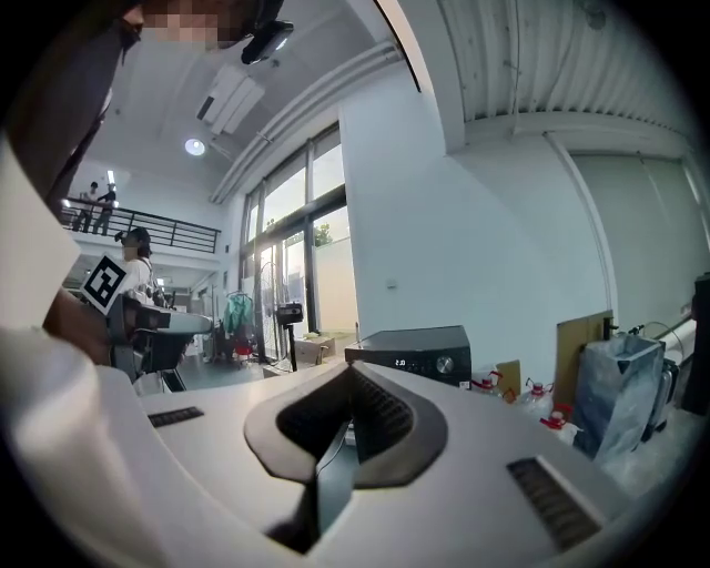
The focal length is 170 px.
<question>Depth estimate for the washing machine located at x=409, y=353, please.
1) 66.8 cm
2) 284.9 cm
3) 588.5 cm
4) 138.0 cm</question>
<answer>1</answer>
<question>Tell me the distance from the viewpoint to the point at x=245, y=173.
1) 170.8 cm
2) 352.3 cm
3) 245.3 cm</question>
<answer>2</answer>
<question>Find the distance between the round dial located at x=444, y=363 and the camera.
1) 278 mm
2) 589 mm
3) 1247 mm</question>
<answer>2</answer>
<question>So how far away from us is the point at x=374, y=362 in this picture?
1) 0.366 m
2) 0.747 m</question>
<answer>2</answer>
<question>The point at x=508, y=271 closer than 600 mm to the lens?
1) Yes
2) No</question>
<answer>2</answer>
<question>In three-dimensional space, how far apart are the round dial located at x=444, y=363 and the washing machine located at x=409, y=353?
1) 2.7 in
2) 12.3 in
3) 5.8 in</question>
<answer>3</answer>
